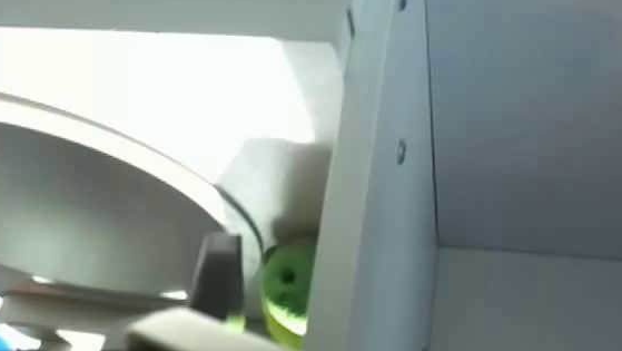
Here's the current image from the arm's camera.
- Estimate depth: the surface at [303, 35]. Roughly is fine.
- It's 20 cm away.
- I need to know: is the surface at [258, 241] over 21 cm from the camera? Yes or no?
- yes
- How far into the scene is the surface at [545, 172], counting from the camera? Roughly is fine.
- I'd estimate 39 cm.
- Find the distance between the surface at [545, 172] and the surface at [615, 181]. Roughly is fine.
- roughly 3 cm
- What is the distance between the surface at [303, 35] and the surface at [279, 179], measured point to point? Roughly is fine.
- They're about 7 cm apart.
- Depth-wise, the surface at [615, 181] or the surface at [279, 179]: which comes first?
- Going with the surface at [279, 179].
- What depth does the camera see the surface at [286, 2] at? Roughly is fine.
- That's 20 cm.
